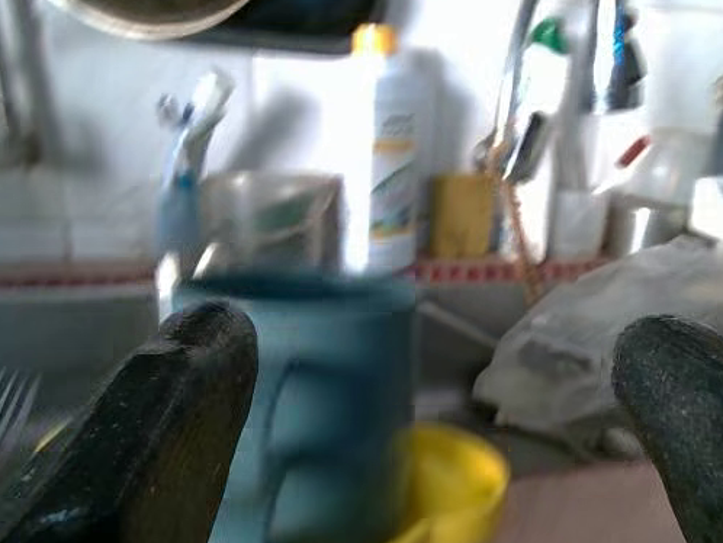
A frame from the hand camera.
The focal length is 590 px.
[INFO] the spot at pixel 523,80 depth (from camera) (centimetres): 59.5
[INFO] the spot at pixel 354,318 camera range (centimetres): 16.1
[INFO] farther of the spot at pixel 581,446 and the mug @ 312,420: spot at pixel 581,446
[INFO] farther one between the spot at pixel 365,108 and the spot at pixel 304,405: spot at pixel 365,108
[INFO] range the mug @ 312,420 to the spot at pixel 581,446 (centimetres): 46.2
